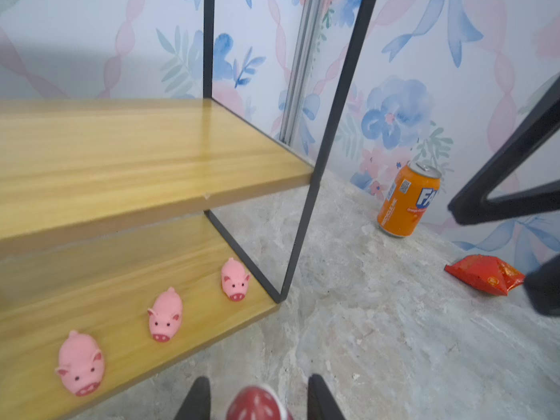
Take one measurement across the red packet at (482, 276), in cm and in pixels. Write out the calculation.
True size ≈ 5.9 cm
Edge pixels: (475, 289), (494, 257)
Apparent size = sqrt((494 - 475)^2 + (289 - 257)^2) = 37 px
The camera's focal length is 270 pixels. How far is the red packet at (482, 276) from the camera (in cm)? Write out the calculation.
Distance = focal length * true size / apparent size = 270 * 5.9 / 37 = 43.1 cm
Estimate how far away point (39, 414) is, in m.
0.213
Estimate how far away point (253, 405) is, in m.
0.069
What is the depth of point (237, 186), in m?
0.189
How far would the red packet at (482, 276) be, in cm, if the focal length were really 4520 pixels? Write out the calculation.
Distance = focal length * true size / apparent size = 4520 * 5.9 / 37 = 720.8 cm
